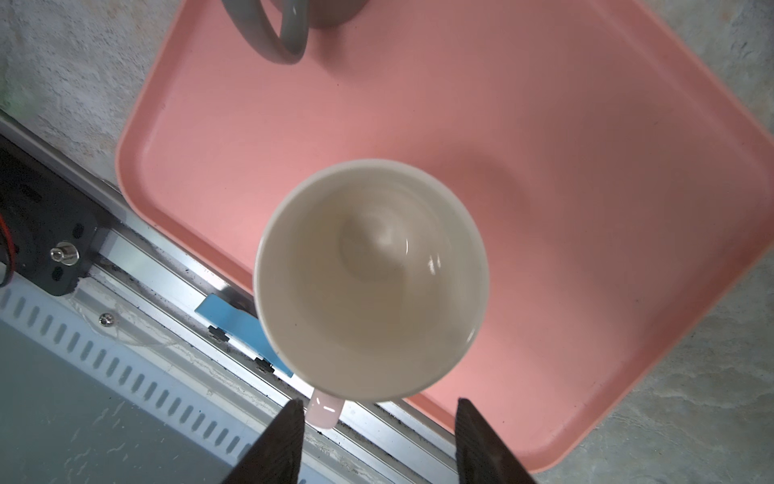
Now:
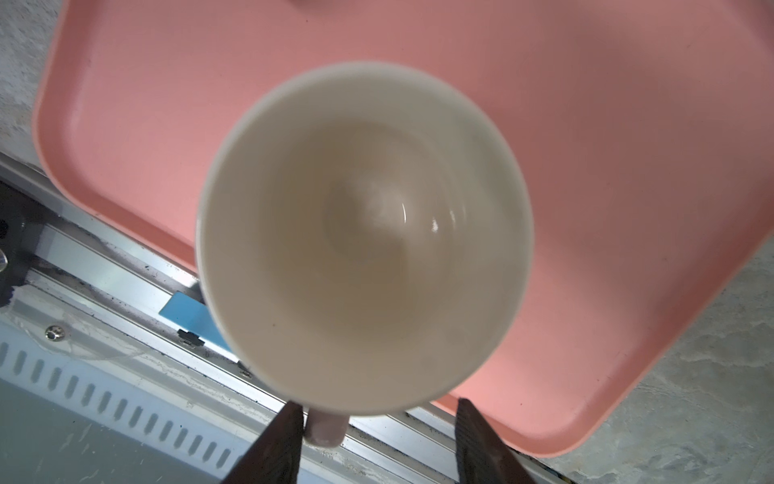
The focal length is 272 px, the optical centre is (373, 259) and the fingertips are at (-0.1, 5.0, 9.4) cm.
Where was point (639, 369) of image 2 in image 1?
[613, 397]
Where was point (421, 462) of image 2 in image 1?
[408, 467]
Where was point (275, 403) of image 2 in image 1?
[282, 398]
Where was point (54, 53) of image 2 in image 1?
[140, 99]
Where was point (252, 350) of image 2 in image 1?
[284, 342]
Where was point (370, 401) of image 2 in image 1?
[366, 389]
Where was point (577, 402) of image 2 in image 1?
[555, 425]
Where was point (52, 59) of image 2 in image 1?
[138, 104]
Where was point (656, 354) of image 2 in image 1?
[627, 386]
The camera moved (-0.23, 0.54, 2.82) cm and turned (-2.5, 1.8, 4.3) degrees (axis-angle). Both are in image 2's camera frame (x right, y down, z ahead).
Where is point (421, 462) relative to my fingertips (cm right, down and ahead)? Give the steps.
In image 1: (408, 467)
Lens distortion: small
With the camera's turn undone = (408, 467) rotated by (2.5, -1.8, -4.3) degrees = (413, 445)
Shift in y = 445 − 462 = -17 px
Pixels from centre = 445 − 259 = 186 px
Depth = (focal length × move down − pixels from centre × move ahead) ÷ shift = (272 × 0.54 − 186 × 2.82) ÷ (-17) = (146.88 − 524.52) ÷ (-17) = -377.64 ÷ (-17) = 22.2 cm
Right of the camera ≈ 4.0 cm
Down from the camera ≈ 15.4 cm
From the fingertips = (right, down, depth) − fingertips = (4.0, 15.4, 22.2) − (-0.1, 5.0, 9.4) = (4.1, 10.4, 12.8) cm
Would the fingertips close on that exact spot? no
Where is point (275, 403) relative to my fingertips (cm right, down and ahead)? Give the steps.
In image 1: (282, 398)
Lens distortion: small, but non-square pixels can throw off triangulation
Depth by eye ≈ 19.5 cm
Right of the camera ≈ -7.0 cm
Down from the camera ≈ 9.6 cm
From the fingertips = (right, down, depth) − fingertips = (-7.0, 9.6, 19.5) − (-0.1, 5.0, 9.4) = (-6.9, 4.6, 10.1) cm
Would the fingertips close on that exact spot? no
